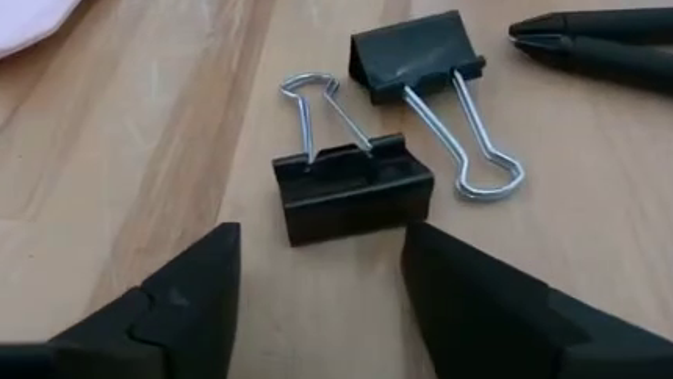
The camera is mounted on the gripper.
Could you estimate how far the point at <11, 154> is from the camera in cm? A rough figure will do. 13
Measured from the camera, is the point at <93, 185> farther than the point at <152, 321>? yes
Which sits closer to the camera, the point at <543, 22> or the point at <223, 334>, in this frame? point at <223, 334>
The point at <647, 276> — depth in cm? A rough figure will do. 11
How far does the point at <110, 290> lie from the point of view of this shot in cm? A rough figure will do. 11
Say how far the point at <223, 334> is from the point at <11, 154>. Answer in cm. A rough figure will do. 9
